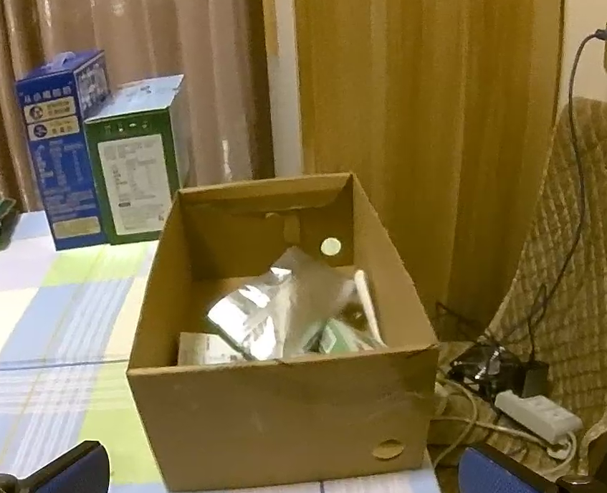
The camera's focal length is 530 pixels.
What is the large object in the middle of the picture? It is an open brown cardboard box with some items inside.
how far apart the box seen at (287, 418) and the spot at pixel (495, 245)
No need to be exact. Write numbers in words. eight hundred thirty-seven millimetres
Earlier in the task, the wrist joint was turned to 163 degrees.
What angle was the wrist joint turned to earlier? 163 degrees.
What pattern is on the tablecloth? A checked plaid pattern.
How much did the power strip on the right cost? Can't tell from the photo.
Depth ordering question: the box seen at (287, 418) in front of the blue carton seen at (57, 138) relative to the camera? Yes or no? yes
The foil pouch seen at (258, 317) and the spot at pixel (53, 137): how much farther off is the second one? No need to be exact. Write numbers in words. two hundred thirty-eight millimetres
